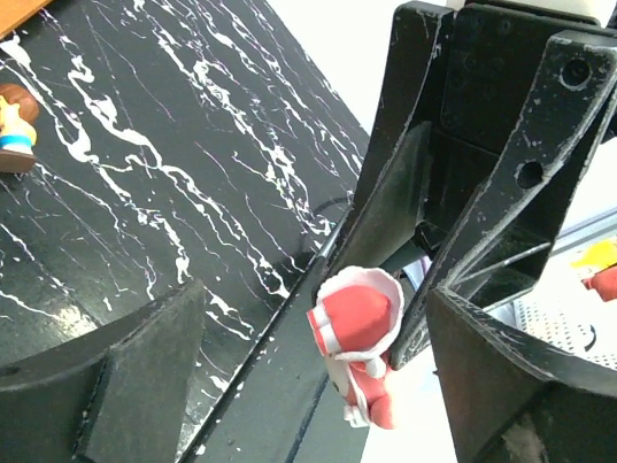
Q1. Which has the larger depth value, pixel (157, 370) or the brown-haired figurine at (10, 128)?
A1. brown-haired figurine at (10, 128)

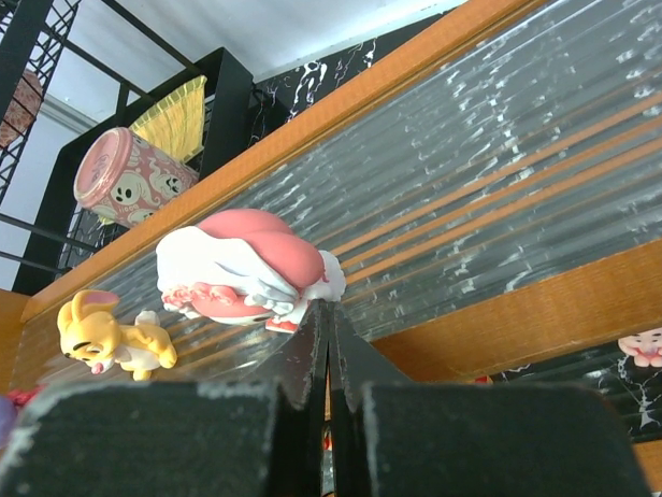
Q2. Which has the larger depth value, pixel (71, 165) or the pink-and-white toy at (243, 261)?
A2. pixel (71, 165)

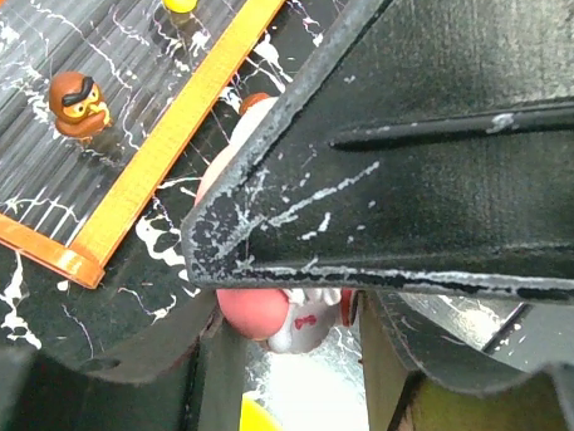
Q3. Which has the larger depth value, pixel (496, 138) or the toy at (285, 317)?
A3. toy at (285, 317)

